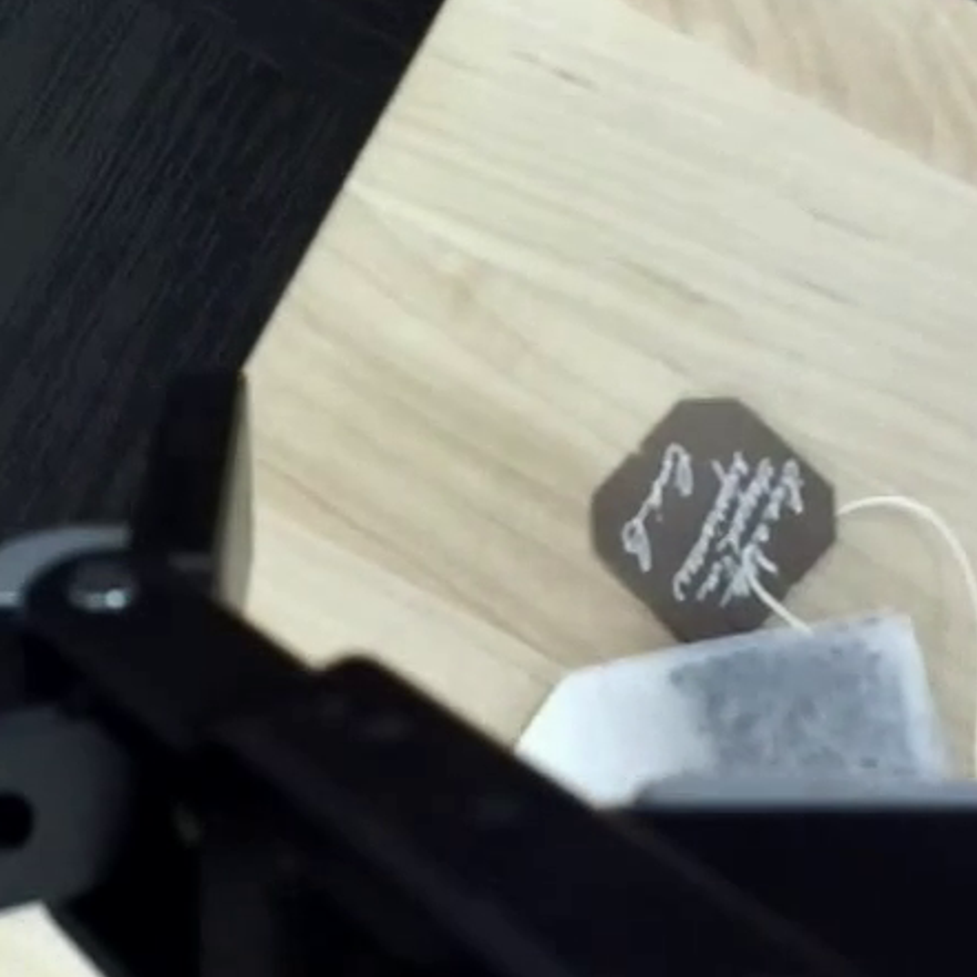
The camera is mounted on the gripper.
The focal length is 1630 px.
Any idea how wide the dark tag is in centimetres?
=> about 2.8 centimeters
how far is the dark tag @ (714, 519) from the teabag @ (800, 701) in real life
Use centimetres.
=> about 2.5 centimeters
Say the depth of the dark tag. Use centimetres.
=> about 21.7 centimeters
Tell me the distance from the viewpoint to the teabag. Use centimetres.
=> about 20.6 centimeters
